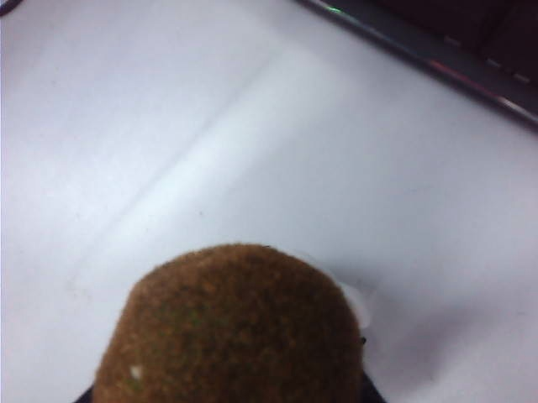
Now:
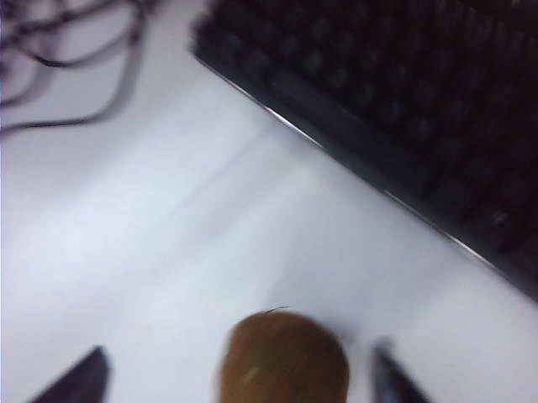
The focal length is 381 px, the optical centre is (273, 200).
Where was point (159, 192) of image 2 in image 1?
[81, 101]
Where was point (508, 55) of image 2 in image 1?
out of view
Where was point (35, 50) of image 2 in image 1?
out of view
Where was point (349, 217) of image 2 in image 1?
[355, 103]
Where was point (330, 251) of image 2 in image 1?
[330, 157]
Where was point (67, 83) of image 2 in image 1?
out of view
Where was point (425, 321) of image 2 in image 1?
[481, 247]
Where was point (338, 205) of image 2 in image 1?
[337, 86]
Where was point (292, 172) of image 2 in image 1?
[264, 46]
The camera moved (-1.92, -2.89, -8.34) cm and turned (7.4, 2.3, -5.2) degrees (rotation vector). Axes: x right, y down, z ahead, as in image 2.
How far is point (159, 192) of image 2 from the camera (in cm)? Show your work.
Match in image 1: (81, 101)
Lens distortion: small
Without the rotation = (81, 101) rotated by (-7.4, -2.3, 5.2) degrees = (75, 133)
Shift in x = 75 − 159 = -84 px
Pixels from centre = 75 − 273 = -198 px
Depth = (focal length × move right − pixels from centre × move ahead) / shift = (381 × (-1.92) − (-198) × (-8.34)) / (-84) = (-731.52 − 1651.32) / (-84) = -2382.84 / (-84) = 28.4 cm
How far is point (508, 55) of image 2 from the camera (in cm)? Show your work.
Match in image 1: out of view, so can't triangulate
Depth ≈ 20.8 cm
